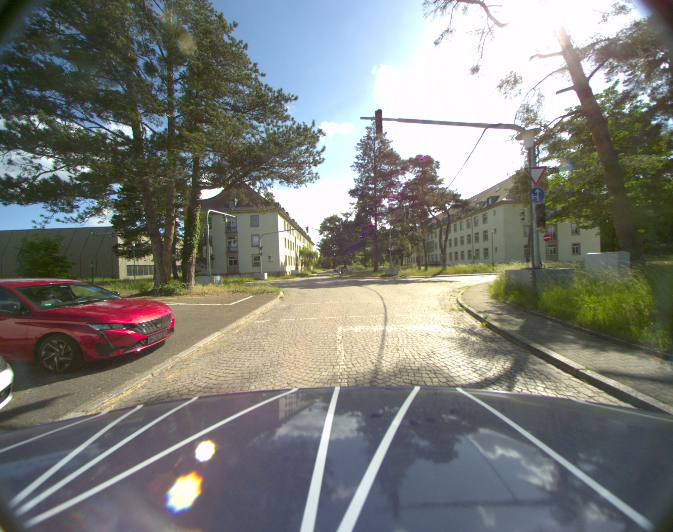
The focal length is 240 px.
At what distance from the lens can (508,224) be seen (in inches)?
1649

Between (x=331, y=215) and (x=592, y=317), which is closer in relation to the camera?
(x=592, y=317)

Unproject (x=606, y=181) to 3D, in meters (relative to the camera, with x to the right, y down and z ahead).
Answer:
(12.94, -4.17, 11.38)

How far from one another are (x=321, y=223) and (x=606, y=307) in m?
50.8

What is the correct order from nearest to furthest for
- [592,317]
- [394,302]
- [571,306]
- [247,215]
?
[592,317]
[571,306]
[394,302]
[247,215]

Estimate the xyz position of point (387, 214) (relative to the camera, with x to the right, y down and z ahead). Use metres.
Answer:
(6.62, -7.19, 31.42)

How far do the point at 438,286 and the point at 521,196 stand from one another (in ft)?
23.7

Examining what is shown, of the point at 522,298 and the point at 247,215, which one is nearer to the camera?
the point at 522,298

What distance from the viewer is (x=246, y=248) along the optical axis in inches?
1649

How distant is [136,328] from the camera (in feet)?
13.7

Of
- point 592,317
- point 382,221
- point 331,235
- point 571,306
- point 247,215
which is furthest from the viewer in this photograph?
point 331,235

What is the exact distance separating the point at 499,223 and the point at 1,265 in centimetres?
8951

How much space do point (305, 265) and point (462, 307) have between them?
177 feet

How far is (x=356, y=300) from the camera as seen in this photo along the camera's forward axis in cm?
1081

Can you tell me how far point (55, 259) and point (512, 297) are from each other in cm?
4689

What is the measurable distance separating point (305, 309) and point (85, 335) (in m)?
6.28

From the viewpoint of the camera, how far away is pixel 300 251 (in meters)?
60.9

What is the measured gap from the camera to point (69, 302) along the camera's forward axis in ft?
17.0

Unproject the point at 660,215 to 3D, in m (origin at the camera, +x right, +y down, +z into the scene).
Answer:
(21.99, -3.61, 16.09)

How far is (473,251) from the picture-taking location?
171ft

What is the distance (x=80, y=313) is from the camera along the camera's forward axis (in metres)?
4.30

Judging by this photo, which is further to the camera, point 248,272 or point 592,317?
point 248,272

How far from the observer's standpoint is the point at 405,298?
1133 centimetres
